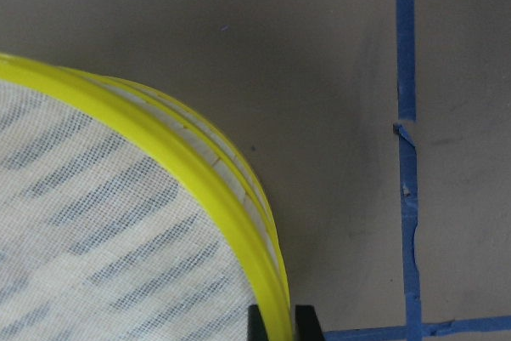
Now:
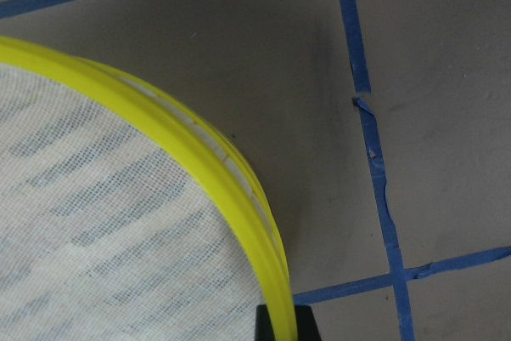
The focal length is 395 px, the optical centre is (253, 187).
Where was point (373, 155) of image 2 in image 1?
[407, 192]
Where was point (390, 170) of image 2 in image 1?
[424, 211]
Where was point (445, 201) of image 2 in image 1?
[479, 255]
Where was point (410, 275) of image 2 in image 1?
[427, 331]
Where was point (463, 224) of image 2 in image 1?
[496, 282]
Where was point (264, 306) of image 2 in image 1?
moved
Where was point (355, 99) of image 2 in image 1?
[396, 126]
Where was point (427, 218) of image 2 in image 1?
[456, 270]
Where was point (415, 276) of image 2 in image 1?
[433, 333]
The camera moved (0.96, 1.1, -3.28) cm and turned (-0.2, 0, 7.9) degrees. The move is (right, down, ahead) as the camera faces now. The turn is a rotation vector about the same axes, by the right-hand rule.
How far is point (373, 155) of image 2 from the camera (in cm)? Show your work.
Match in image 1: (407, 192)
Lens distortion: small
Without the rotation = (407, 192) rotated by (0.2, 0, -7.9) degrees = (406, 169)
Shift in x = 406 - 373 = 33 px
Pixels from centre = 406 - 253 = 153 px
Depth = (focal length × move right - pixels from centre × move ahead) / shift = (395 × 0.96 - 153 × (-3.28)) / 33 = (379.2 - (-501.84)) / 33 = 881.04 / 33 = 26.7 cm
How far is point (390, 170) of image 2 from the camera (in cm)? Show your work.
Match in image 1: (424, 211)
Lens distortion: small
Without the rotation = (424, 211) rotated by (0.2, 0, -7.9) degrees = (426, 186)
Shift in x = 426 - 390 = 36 px
Pixels from centre = 426 - 253 = 173 px
Depth = (focal length × move right - pixels from centre × move ahead) / shift = (395 × 0.96 - 173 × (-3.28)) / 36 = (379.2 - (-567.44)) / 36 = 946.64 / 36 = 26.3 cm
